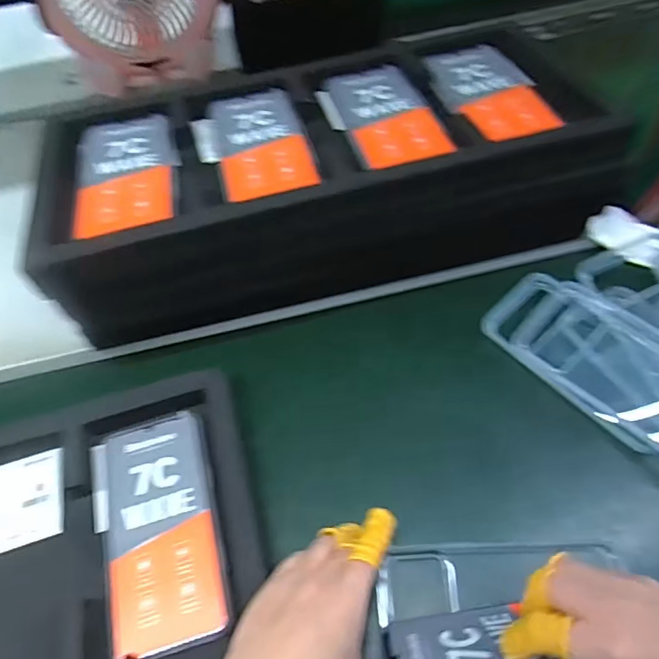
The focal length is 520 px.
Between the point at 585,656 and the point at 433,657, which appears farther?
the point at 433,657

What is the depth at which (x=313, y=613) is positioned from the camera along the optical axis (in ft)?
0.96

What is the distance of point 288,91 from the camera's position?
50.7cm

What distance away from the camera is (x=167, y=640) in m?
0.33

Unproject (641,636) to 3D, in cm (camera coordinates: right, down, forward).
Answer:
(14.9, 14.6, 24.8)

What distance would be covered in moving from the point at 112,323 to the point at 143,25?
0.52 m

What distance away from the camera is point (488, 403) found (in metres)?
0.44

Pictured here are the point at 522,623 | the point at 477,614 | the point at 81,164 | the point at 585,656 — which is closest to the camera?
the point at 585,656

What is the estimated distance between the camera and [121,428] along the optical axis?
425 mm

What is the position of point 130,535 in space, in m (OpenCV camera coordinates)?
(-0.144, 0.149, 0.377)

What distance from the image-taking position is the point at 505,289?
48.6 centimetres

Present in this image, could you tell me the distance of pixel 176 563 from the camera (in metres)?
0.36

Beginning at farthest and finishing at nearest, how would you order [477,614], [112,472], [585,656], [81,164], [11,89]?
[11,89] → [81,164] → [112,472] → [477,614] → [585,656]

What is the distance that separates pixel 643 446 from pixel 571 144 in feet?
0.80

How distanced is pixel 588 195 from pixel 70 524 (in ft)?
1.67

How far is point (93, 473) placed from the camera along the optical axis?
1.358 feet

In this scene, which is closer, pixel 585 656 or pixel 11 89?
pixel 585 656

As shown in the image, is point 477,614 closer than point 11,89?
Yes

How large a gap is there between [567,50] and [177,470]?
781 millimetres

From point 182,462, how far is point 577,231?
0.42 m

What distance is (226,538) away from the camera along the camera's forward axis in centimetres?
36.9

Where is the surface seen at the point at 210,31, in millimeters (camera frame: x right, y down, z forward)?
(-171, -428, 747)

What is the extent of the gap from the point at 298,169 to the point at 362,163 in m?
0.05
